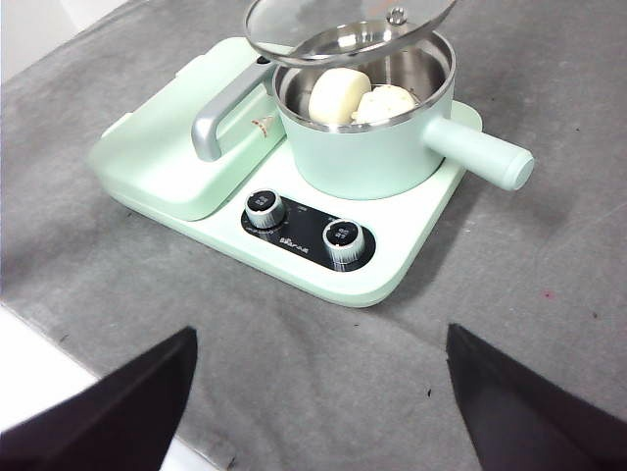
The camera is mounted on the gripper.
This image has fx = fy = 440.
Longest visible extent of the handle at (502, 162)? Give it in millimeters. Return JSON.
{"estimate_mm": 84}
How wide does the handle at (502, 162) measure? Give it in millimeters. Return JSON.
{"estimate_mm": 29}
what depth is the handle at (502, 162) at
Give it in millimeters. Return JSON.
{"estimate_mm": 312}
